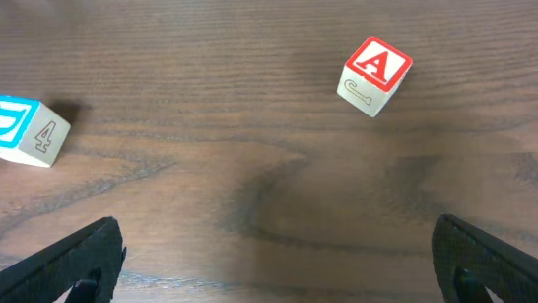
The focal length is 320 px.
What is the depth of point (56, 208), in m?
0.180
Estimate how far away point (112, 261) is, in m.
0.093
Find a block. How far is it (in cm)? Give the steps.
Location: (20, 130)
Edge pixels: (6, 159), (32, 100)
Apparent span = √((32 - 6)² + (159 - 100)²) = 64 px
Real span ≈ 3.6 cm
Depth = focal length × real span / apparent span = 320 × 3.6 / 64 = 18.0 cm
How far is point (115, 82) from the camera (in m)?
0.216
